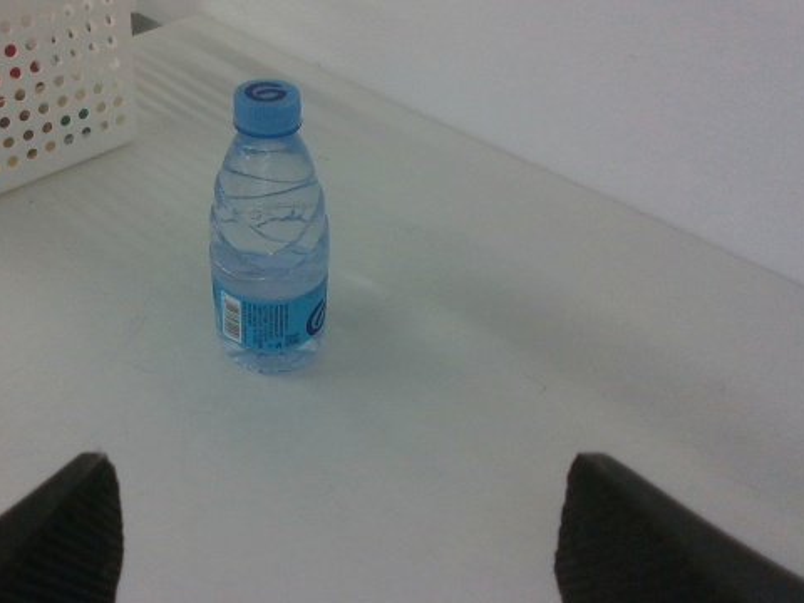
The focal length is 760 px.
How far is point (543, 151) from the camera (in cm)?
62.5
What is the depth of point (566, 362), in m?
0.462
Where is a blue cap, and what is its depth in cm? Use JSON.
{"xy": [265, 97], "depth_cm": 34.3}
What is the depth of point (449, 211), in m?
0.577
